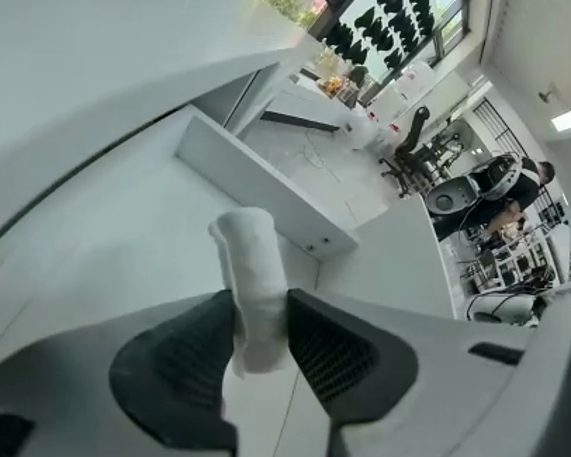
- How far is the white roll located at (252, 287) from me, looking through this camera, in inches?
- 4.3 in
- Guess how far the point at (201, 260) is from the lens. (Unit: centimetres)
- 23.8 cm
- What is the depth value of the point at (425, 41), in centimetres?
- 195.3 cm
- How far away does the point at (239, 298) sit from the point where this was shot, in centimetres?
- 10.8 cm
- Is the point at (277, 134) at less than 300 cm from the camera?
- Yes
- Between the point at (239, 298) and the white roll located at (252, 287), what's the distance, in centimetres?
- 0.9 cm
